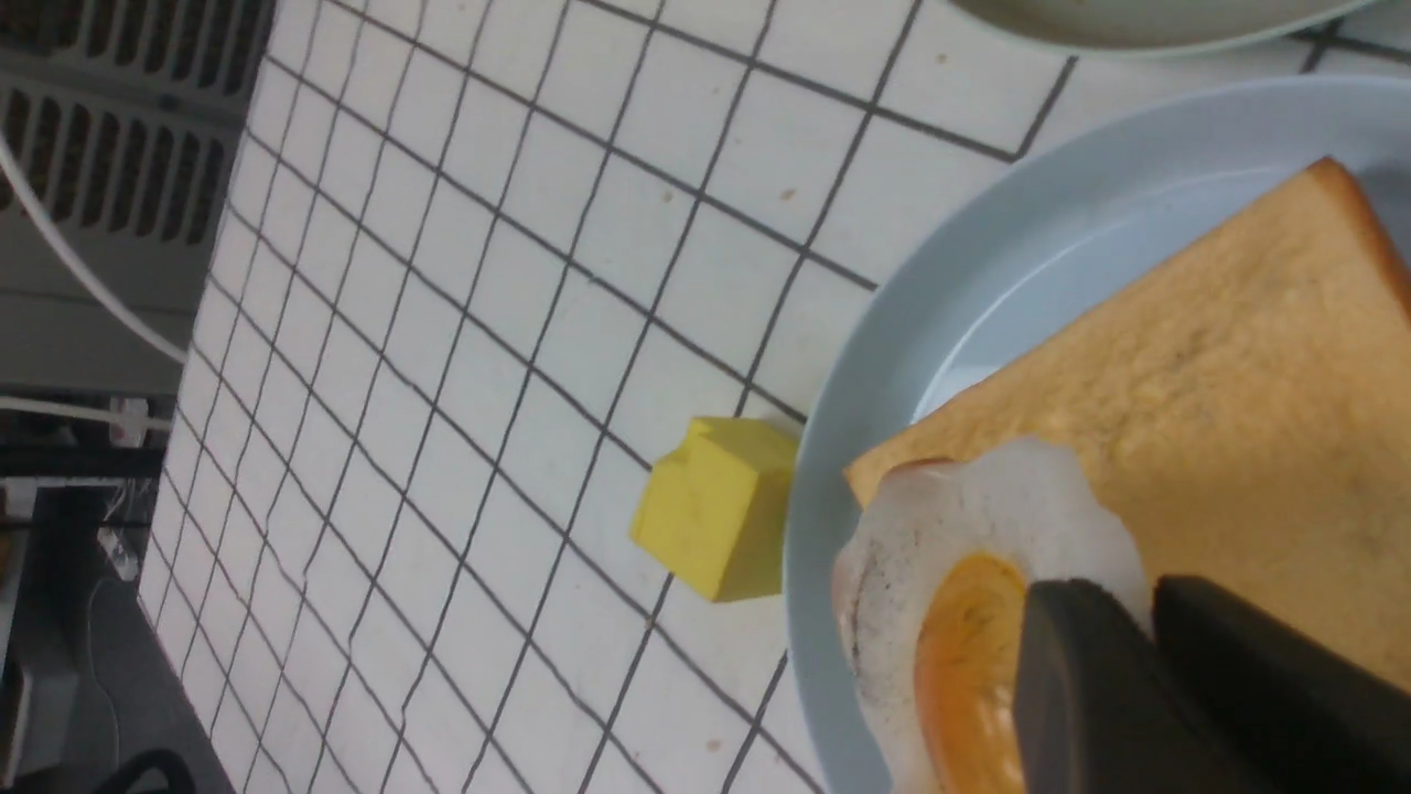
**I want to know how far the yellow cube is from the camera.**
Around 24.9 centimetres.

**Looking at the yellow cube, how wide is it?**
Around 3.8 centimetres.

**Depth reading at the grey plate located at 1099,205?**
Around 21.7 centimetres.

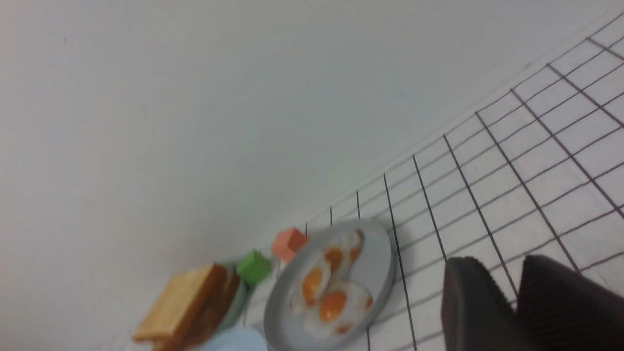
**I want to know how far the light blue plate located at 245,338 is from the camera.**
Around 55.2 centimetres.

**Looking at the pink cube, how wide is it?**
Around 4.8 centimetres.

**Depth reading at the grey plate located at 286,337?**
Around 50.6 centimetres.

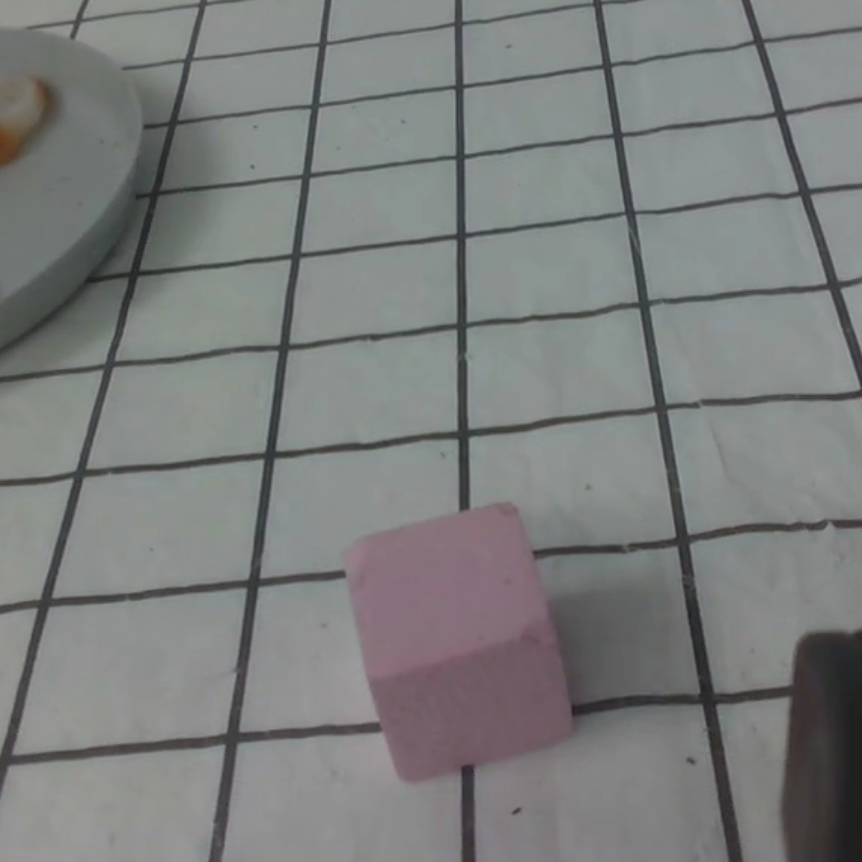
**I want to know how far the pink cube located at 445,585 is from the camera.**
Around 25.2 centimetres.

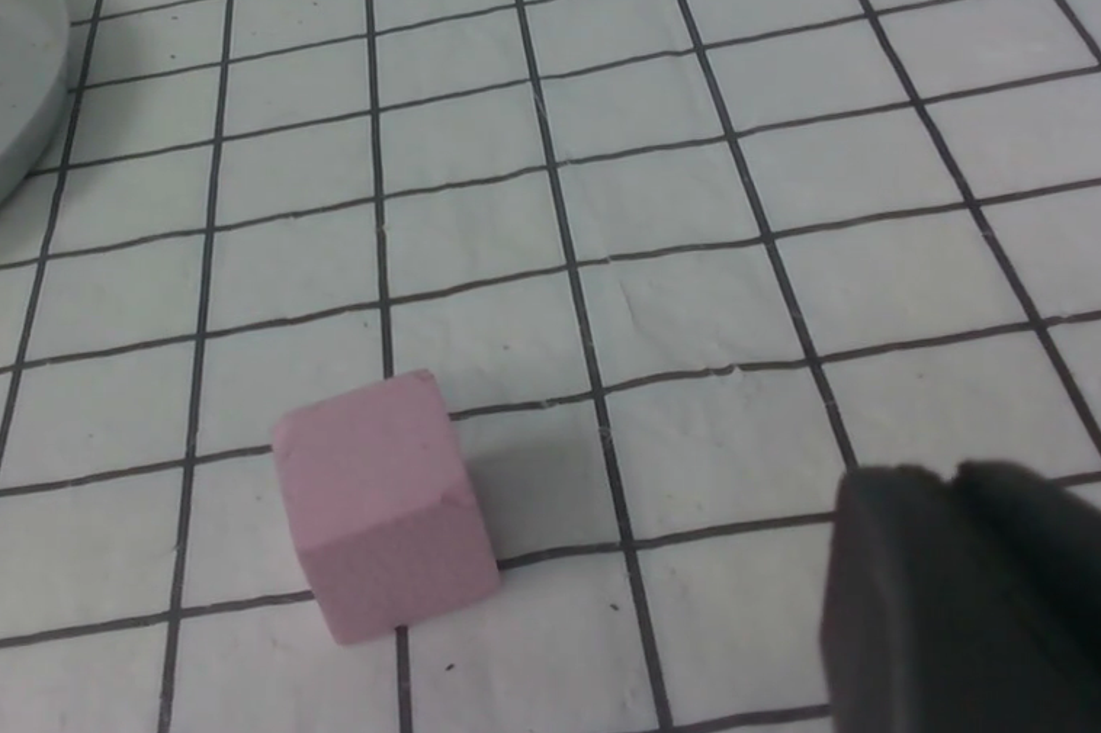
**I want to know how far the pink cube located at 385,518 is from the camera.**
Around 24.2 centimetres.

